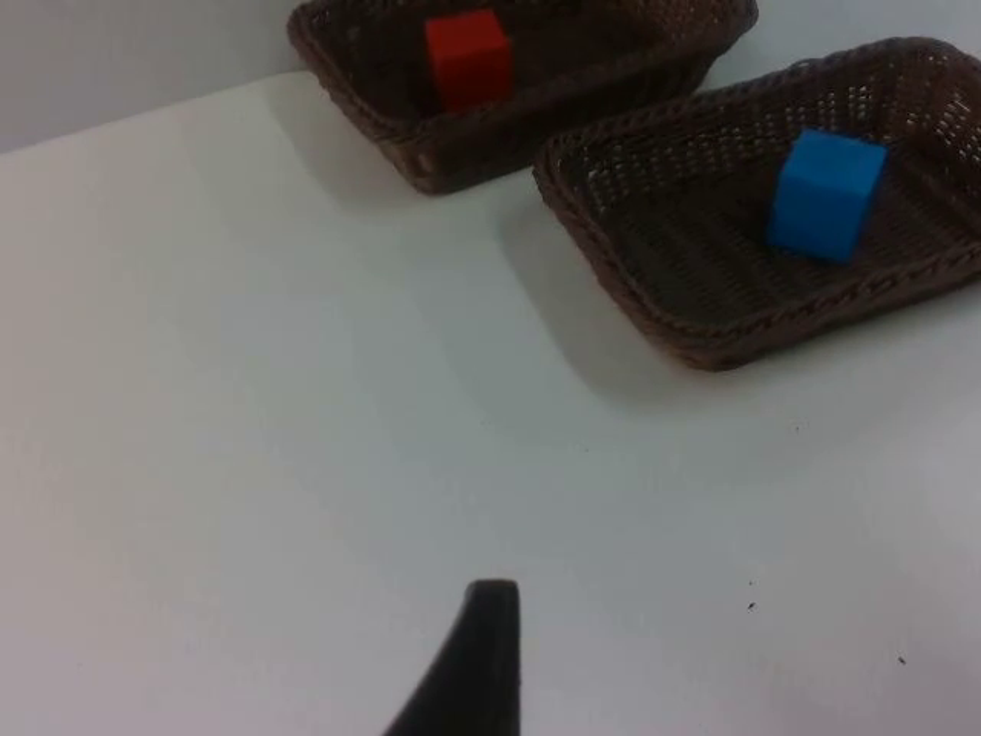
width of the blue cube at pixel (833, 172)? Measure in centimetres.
About 4.8 cm.
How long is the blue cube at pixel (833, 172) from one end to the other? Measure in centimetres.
About 6.9 cm.
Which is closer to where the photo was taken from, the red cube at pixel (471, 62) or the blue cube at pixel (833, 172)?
The blue cube.
